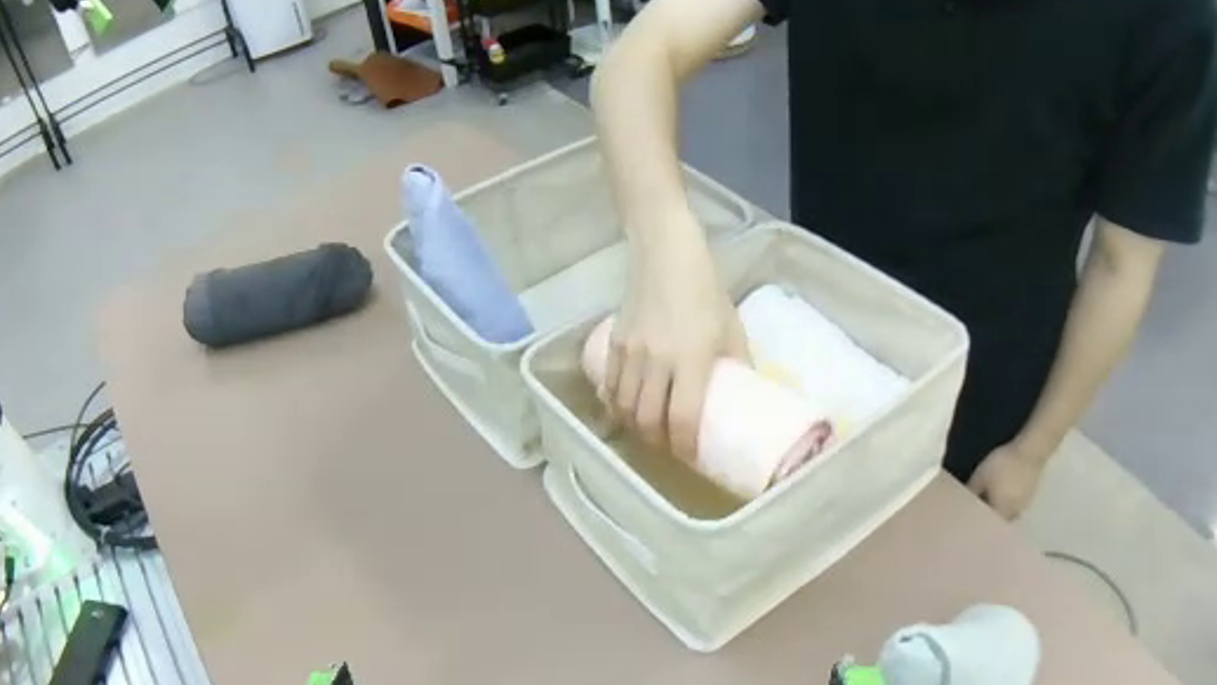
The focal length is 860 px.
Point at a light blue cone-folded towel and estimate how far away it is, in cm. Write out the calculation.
Location: (464, 255)
Endpoints: (423, 281), (481, 244)
Size in the image = √((481 - 423)² + (281 - 244)²) = 69 px
Actual size ≈ 6.0 cm
Depth = focal length × actual size / size in the image = 860 × 6.0 / 69 = 74.8 cm
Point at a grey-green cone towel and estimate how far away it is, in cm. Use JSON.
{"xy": [959, 681], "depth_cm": 39.8}
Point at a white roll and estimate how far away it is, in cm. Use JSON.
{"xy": [825, 347], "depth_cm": 68.8}
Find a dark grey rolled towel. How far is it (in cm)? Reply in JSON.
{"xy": [276, 297], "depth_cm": 85.7}
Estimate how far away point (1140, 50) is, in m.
0.484
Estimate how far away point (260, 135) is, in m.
3.114
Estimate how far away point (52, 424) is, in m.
2.159
